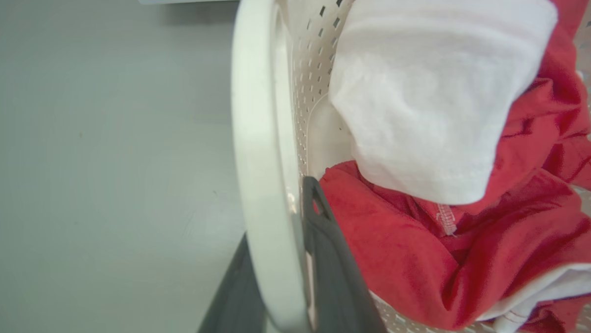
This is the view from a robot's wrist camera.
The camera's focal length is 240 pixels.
| the surface at column 97, row 256 camera depth | 0.227 m |
| sensor-to-surface at column 121, row 46 distance | 0.278 m |
| camera-to-surface at column 73, row 307 distance | 0.216 m |
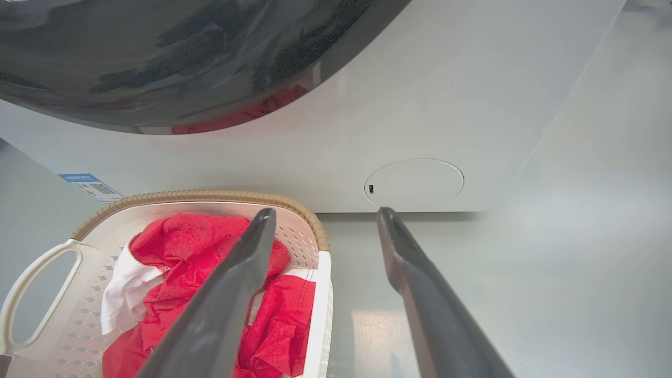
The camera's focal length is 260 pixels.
| the surface at column 170, row 307 camera depth | 0.249 m |
| sensor-to-surface at column 600, row 274 distance | 0.289 m |
| camera-to-surface at column 549, row 305 distance | 0.283 m |
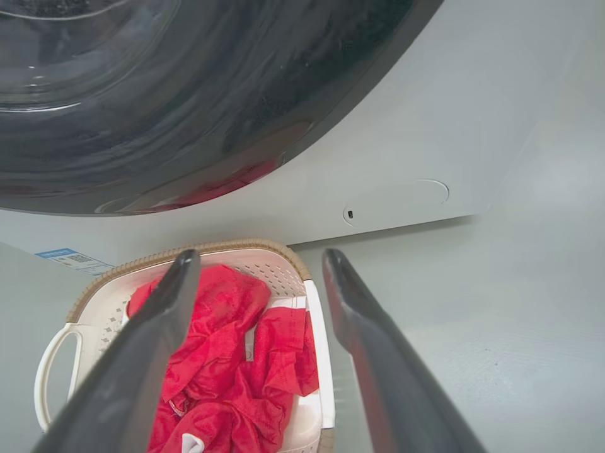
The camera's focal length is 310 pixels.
| the surface at column 259, row 356 camera depth | 0.313 m |
| sensor-to-surface at column 531, row 348 distance | 0.334 m |
| camera-to-surface at column 214, row 281 distance | 0.333 m |
